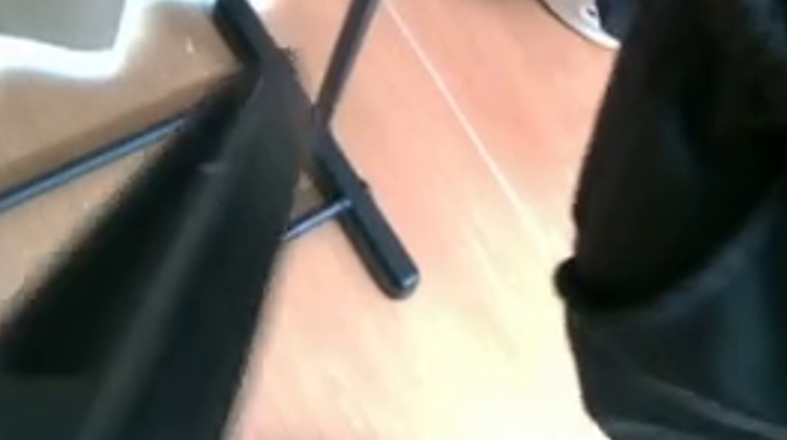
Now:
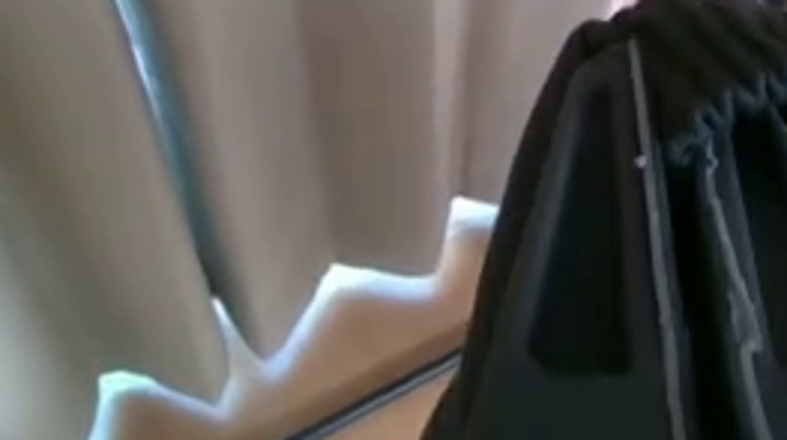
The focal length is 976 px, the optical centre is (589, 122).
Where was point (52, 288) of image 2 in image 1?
out of view
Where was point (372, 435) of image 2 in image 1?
[30, 223]
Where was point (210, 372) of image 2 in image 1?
out of view
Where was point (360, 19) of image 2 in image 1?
out of view
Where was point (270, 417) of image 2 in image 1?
out of view
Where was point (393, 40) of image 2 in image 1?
out of view
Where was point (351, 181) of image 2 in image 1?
out of view
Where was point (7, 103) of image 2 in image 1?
out of view
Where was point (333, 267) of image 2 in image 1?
out of view
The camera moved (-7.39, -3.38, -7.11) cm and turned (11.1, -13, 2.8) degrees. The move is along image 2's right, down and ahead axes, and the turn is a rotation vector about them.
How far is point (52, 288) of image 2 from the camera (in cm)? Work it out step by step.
In image 1: out of view, so can't triangulate
Depth ≈ 88.9 cm
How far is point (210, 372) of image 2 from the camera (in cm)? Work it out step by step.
In image 1: out of view, so can't triangulate
Depth ≈ 102.7 cm
